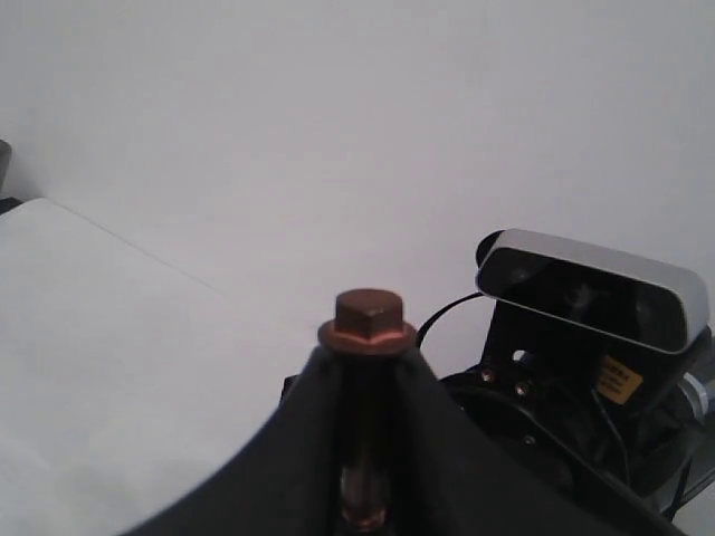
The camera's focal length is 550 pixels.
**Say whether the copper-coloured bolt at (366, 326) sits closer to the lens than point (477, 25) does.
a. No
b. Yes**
b

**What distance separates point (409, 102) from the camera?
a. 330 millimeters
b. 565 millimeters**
b

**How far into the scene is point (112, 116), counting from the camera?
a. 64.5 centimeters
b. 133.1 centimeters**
a

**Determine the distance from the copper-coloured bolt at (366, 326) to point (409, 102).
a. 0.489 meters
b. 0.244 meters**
a

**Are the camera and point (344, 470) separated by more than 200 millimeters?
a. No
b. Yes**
a

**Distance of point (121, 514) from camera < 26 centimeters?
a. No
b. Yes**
a

